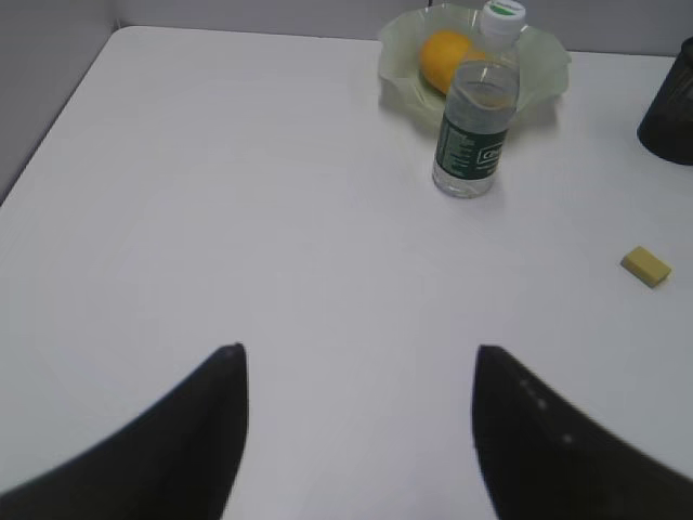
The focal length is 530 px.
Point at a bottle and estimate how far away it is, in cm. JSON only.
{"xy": [484, 89], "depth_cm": 43.0}
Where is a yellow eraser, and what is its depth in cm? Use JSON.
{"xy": [641, 262], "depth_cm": 44.7}
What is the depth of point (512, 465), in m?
0.095
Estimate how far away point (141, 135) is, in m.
0.550
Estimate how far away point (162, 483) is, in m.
0.072
